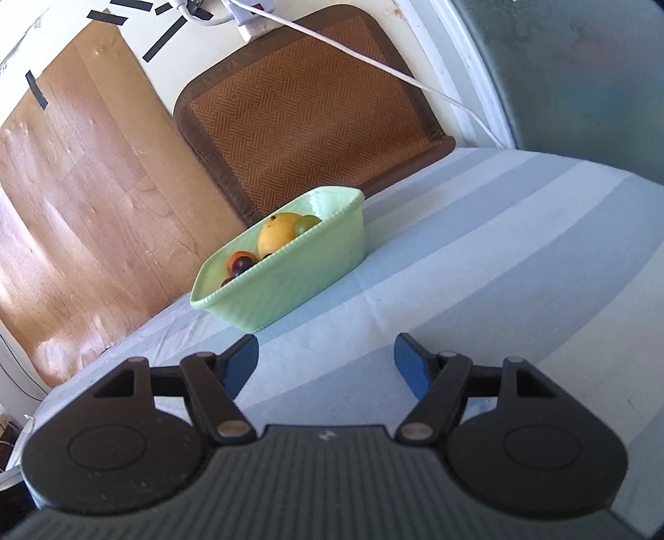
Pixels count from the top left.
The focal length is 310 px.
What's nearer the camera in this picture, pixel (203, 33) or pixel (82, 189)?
Between pixel (82, 189) and pixel (203, 33), the nearer to the camera turns out to be pixel (203, 33).
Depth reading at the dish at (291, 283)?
From where the picture was taken, the dish at (291, 283) is about 9.5 in away.
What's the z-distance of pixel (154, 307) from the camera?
From the lens, pixel (154, 307) is about 21.6 in away.
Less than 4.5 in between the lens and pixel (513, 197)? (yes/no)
No
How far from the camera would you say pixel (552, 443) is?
From the viewpoint of this photo, pixel (552, 443) is 1.7 in away.
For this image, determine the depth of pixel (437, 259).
The camera sees pixel (437, 259) at a depth of 8.3 in.
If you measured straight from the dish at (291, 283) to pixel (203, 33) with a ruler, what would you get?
Taking depth into account, the dish at (291, 283) and pixel (203, 33) are 18.2 in apart.
